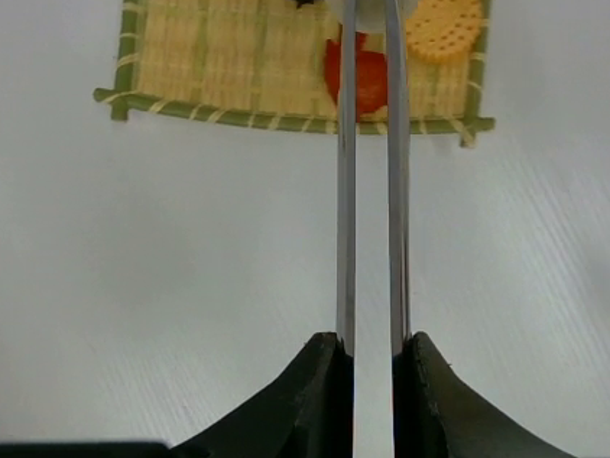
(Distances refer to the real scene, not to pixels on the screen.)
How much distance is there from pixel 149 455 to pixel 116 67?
333 millimetres

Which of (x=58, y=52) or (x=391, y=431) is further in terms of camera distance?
(x=58, y=52)

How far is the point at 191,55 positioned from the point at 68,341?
191 millimetres

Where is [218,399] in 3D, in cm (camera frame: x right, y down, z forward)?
(-5.3, 10.7, 35.3)

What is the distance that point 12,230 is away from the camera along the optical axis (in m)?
0.369

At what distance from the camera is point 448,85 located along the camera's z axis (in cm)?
32.3

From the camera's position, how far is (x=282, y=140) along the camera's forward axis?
0.348 meters

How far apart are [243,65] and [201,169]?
0.066 metres

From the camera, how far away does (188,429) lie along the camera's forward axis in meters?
0.356

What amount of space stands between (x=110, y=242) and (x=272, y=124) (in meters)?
0.124

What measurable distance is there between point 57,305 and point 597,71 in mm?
359

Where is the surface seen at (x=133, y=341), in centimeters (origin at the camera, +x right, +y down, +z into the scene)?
(-10.6, 7.1, 36.0)

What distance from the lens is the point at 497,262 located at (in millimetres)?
332

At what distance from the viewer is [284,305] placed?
348mm

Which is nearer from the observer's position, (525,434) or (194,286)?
(525,434)

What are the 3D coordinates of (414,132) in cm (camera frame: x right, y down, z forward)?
(6.2, -5.5, 32.1)

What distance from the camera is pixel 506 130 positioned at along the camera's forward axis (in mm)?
332

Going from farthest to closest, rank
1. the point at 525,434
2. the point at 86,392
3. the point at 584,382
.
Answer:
the point at 86,392, the point at 584,382, the point at 525,434

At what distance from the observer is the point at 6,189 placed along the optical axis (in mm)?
369

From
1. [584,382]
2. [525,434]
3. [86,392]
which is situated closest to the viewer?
[525,434]

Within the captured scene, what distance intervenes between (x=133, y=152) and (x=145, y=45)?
0.204 ft

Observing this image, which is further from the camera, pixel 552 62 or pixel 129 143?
pixel 129 143

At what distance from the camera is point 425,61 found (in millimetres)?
324
